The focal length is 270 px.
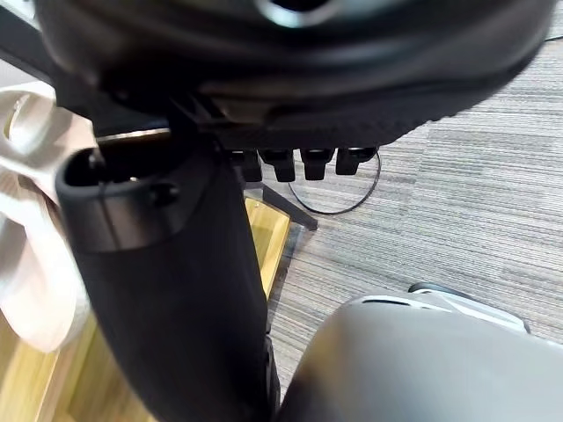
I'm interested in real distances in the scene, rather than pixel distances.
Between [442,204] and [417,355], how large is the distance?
0.52 meters

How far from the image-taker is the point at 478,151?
51.6 cm

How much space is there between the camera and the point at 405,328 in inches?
3.23

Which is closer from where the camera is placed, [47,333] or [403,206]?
[47,333]

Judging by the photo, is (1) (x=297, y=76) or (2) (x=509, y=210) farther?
(2) (x=509, y=210)

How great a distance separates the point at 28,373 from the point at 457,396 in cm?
33.9

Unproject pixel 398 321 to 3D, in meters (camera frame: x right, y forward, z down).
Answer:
(0.035, 0.083, 0.034)

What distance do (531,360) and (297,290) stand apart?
539 millimetres

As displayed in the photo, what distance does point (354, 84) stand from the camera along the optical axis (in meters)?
0.05

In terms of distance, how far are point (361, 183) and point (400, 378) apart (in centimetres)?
55.7

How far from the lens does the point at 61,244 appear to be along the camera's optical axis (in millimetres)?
212

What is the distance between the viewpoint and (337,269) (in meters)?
0.58

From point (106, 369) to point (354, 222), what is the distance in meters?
0.48

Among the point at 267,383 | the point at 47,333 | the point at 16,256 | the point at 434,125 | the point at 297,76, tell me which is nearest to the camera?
the point at 297,76

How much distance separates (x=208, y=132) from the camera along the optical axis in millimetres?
59

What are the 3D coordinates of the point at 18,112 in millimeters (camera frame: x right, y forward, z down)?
(-230, 220, -88)

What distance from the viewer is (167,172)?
1.90 inches

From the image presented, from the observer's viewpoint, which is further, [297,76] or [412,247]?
[412,247]

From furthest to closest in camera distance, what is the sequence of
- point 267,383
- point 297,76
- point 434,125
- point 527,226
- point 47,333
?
point 434,125 > point 527,226 > point 47,333 > point 267,383 > point 297,76

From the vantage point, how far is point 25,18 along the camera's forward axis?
0.14 metres

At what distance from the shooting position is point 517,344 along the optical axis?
3.48 inches

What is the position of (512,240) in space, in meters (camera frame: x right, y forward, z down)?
(0.398, 0.464, 0.045)
